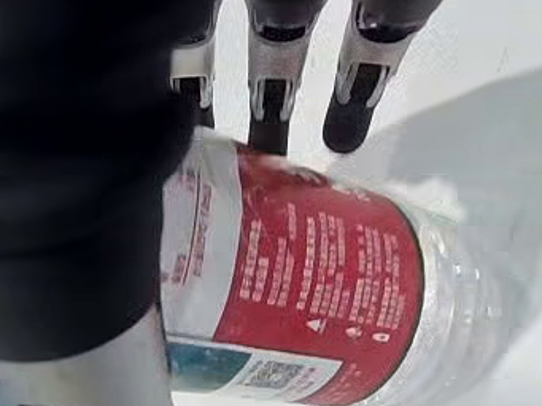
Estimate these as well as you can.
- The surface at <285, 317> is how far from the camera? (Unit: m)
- roughly 0.094 m
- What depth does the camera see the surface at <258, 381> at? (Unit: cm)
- roughly 9.9 cm
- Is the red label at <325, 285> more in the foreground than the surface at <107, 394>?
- nope
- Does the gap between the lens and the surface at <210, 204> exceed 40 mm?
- yep
